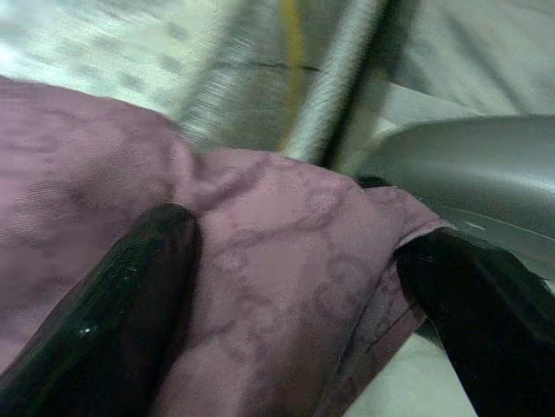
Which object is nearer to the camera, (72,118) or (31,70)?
(72,118)

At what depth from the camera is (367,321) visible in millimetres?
95

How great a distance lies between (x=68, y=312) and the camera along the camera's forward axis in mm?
58

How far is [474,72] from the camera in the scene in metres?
0.686

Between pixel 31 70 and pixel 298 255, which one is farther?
pixel 31 70

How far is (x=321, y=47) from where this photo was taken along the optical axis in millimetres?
198

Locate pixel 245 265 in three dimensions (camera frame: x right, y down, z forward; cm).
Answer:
(-0.9, 1.5, 9.2)

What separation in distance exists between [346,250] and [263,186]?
33 mm

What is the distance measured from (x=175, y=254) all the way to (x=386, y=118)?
2.068ft

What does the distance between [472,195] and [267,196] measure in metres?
0.124

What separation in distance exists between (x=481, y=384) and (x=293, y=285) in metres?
0.043

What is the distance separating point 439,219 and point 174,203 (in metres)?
0.075

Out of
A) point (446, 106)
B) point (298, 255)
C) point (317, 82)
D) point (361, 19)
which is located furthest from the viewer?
point (446, 106)

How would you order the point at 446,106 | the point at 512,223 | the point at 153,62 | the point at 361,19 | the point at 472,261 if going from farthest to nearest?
the point at 446,106, the point at 361,19, the point at 512,223, the point at 153,62, the point at 472,261

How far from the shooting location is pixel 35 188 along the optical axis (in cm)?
8.0

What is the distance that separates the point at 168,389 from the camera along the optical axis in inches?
2.82

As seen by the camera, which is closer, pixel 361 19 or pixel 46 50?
pixel 46 50

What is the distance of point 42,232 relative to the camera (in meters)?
0.080

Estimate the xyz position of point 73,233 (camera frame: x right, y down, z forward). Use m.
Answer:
(-0.049, 0.006, 0.084)

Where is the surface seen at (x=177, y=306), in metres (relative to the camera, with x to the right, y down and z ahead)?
(-0.024, 0.023, 0.083)

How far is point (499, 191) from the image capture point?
0.547 feet

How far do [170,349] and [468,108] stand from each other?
2.353 feet

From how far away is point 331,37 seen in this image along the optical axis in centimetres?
20.7
